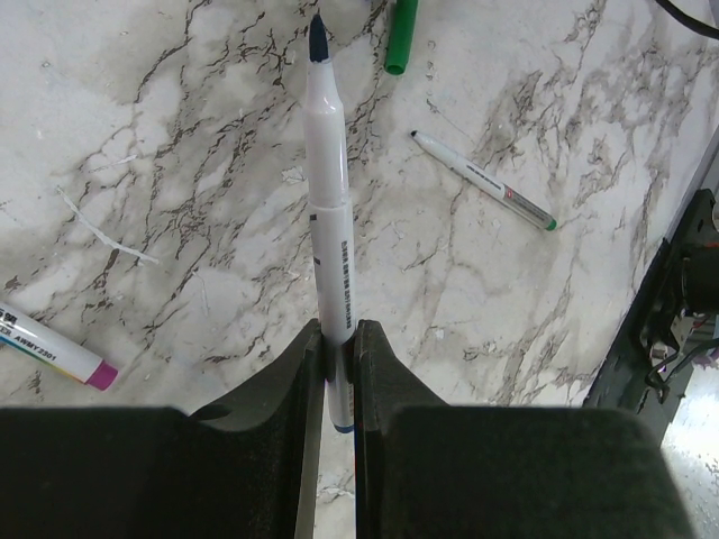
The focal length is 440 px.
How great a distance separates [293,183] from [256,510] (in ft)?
0.551

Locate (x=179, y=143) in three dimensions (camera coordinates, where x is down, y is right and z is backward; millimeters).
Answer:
(-54, -76, -180)

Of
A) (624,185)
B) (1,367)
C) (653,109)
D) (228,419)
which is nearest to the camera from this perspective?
(228,419)

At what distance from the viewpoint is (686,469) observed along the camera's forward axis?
42.9 cm

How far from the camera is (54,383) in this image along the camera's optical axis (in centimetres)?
15.8

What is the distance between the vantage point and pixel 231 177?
19.2 cm

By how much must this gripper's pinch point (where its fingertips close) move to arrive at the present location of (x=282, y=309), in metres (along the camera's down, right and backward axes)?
(-0.003, -0.031, -0.056)

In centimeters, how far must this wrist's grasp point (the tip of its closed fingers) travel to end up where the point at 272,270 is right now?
6.7

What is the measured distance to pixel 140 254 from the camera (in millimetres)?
173

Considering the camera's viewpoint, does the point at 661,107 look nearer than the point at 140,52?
No

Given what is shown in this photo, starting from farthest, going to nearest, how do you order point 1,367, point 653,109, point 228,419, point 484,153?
point 653,109 > point 484,153 > point 1,367 > point 228,419

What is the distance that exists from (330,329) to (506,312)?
0.196 metres

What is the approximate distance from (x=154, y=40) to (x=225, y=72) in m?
0.029

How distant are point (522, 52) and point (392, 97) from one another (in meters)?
0.122

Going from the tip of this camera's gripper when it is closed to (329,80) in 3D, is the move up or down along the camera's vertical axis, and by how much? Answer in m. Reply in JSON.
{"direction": "up", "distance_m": 0.055}

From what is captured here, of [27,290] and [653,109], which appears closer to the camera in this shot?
[27,290]

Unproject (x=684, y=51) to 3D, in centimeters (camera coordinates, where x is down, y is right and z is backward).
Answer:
(-21.9, 31.3, -42.6)

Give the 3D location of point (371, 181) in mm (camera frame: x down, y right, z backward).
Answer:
(-49, 4, -231)

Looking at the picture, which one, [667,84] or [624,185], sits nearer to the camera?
[624,185]

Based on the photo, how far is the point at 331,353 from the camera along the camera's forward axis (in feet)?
0.416

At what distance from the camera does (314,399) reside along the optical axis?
0.103 meters

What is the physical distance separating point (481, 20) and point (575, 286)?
19.7cm

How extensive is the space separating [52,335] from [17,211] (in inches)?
1.77

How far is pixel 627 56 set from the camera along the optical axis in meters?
0.369

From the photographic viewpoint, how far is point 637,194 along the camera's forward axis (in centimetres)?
37.9

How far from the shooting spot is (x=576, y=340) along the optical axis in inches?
13.06

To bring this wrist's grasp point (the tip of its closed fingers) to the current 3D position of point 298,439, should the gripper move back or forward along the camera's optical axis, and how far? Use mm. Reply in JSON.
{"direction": "back", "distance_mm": 71}
